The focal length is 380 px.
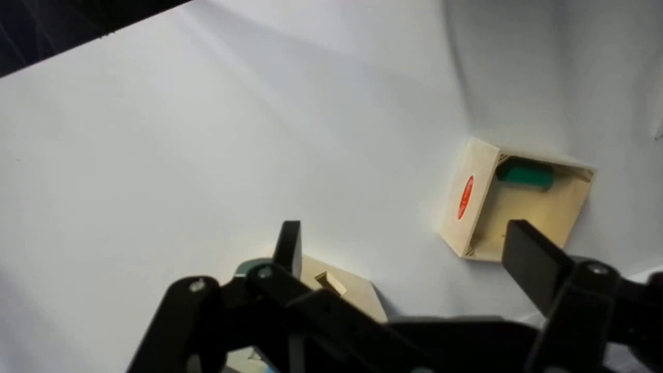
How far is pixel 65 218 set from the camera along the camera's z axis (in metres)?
0.40

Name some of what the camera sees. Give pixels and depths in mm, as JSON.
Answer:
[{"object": "small crate", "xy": [481, 160], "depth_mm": 419}]

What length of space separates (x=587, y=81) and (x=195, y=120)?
1.463ft

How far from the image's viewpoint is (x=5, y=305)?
427 millimetres

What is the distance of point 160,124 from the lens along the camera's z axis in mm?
383

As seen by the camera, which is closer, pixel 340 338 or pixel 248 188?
pixel 340 338

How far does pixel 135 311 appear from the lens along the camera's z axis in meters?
0.46

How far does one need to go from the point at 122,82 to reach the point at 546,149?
0.48 m

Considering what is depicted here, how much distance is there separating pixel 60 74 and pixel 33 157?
0.09 metres

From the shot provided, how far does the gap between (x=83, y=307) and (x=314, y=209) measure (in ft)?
0.96

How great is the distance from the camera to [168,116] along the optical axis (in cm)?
38.1

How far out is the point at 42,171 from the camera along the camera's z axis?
381 millimetres

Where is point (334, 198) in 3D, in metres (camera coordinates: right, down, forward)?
(0.000, 0.010, 0.445)

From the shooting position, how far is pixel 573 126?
0.47 metres

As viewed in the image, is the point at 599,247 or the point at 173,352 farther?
the point at 599,247

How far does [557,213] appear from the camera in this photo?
46.5cm

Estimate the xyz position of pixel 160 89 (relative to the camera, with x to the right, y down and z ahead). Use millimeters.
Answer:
(-170, -97, 371)

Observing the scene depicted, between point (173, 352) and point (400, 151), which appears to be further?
point (400, 151)
